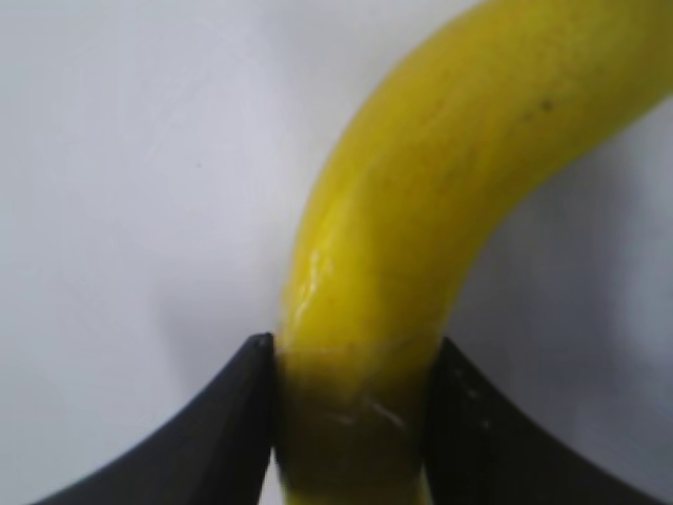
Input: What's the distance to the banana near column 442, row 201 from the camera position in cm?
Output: 7.8 cm.
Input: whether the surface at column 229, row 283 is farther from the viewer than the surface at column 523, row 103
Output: Yes.
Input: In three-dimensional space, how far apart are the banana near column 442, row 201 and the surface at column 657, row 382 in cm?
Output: 8.5 cm.
